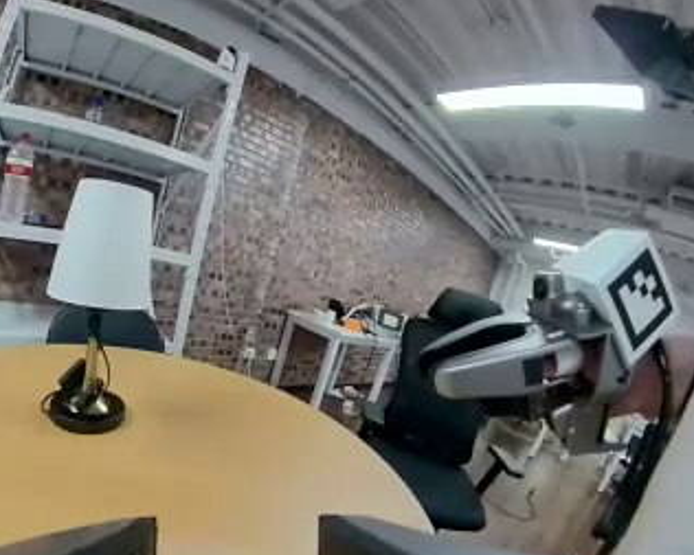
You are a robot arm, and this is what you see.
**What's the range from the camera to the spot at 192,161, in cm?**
130 cm.

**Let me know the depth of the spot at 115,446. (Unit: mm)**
358 mm.

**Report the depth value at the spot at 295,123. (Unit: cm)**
253 cm.

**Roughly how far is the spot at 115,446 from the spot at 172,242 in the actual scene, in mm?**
1802 mm.

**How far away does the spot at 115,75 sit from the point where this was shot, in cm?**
136 cm.

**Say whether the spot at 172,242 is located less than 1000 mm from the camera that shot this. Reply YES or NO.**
NO.

